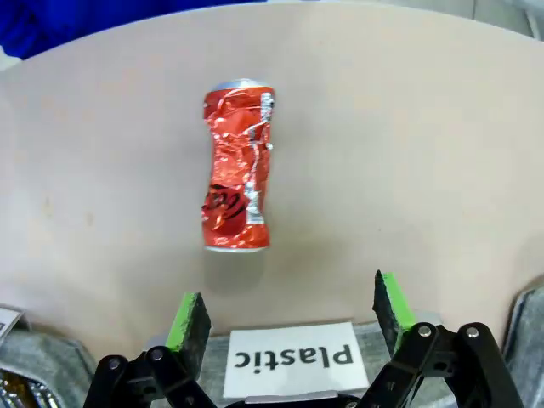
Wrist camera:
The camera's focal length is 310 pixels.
Can you tell me which is farther away, the point at x=489, y=387 or the red can at x=235, y=165? the red can at x=235, y=165
Can you tell me which is farther away, the point at x=253, y=359 or the point at x=134, y=285? the point at x=134, y=285
The point at x=49, y=31 is how far from the camera in centimeters? 25.4 centimeters
Tell me the distance from the camera to the point at x=223, y=187. Report lengths in centimeters. 22.5 centimeters
Estimate the camera's range to the point at x=369, y=168. Report lengths in centimeters. 25.6 centimeters
Need depth of the point at x=113, y=48 from the camera. Report lengths in centimeters. 24.6 centimeters
